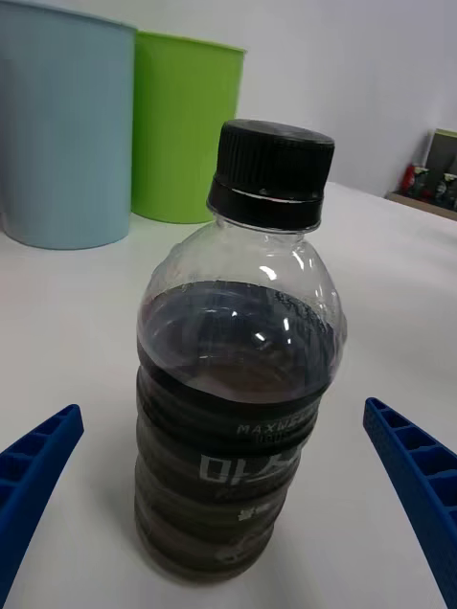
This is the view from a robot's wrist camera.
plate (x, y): no plate visible
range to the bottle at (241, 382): 4.0 in
